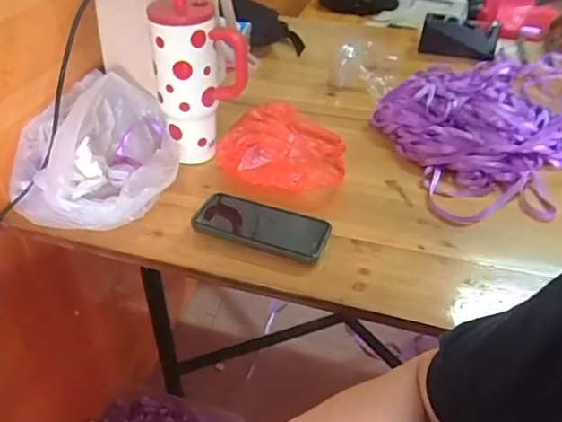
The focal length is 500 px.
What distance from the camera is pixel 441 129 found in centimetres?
74.8

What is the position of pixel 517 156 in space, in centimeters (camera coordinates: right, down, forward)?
(33.8, -7.8, 74.2)

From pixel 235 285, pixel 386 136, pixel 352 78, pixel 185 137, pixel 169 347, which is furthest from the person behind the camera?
pixel 169 347

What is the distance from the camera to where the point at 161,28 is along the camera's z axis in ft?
1.988

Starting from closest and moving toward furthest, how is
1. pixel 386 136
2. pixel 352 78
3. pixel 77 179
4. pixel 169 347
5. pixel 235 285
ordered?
pixel 235 285, pixel 77 179, pixel 386 136, pixel 352 78, pixel 169 347

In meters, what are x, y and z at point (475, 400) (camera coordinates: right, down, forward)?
(0.128, 0.125, 0.341)

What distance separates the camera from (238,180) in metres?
0.688

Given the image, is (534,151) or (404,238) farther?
(534,151)

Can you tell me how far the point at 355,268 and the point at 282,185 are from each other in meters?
0.162

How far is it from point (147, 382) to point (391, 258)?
753mm

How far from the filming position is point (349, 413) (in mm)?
388

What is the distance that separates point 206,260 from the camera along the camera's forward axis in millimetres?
593

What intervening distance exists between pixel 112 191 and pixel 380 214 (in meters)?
0.354

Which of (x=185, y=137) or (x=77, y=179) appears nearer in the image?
(x=77, y=179)

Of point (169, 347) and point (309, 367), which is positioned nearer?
point (169, 347)

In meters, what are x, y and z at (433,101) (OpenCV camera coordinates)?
(0.234, -0.168, 0.790)

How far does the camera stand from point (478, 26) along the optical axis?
1.025m

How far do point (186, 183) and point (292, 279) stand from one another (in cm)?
23.5

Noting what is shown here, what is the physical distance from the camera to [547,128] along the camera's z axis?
77.3 centimetres

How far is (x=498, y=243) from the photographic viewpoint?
632 millimetres

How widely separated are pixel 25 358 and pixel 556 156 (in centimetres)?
87.7

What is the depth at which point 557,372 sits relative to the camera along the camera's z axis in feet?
0.913

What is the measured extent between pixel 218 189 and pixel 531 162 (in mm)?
450
